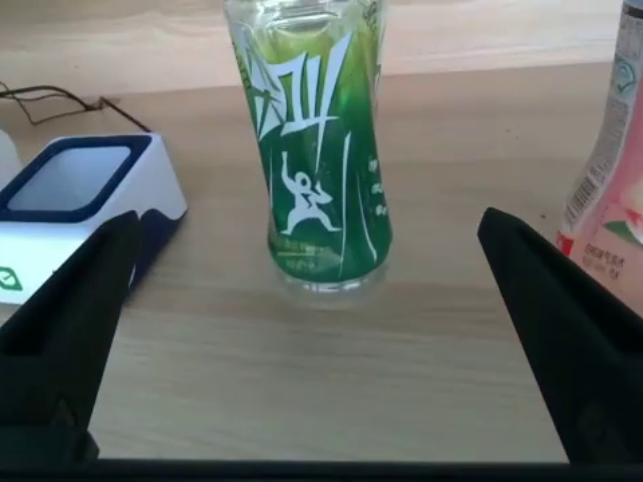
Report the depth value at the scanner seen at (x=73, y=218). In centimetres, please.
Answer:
It's roughly 22.6 cm from the lens.
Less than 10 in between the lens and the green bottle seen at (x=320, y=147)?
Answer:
Yep.
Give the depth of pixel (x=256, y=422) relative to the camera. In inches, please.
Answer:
Estimated at 6.9 in.
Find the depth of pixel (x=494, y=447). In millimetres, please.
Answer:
Somewhere near 163 mm.
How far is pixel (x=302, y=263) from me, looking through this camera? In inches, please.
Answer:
That's 8.7 in.
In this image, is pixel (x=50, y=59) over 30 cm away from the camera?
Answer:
Yep.
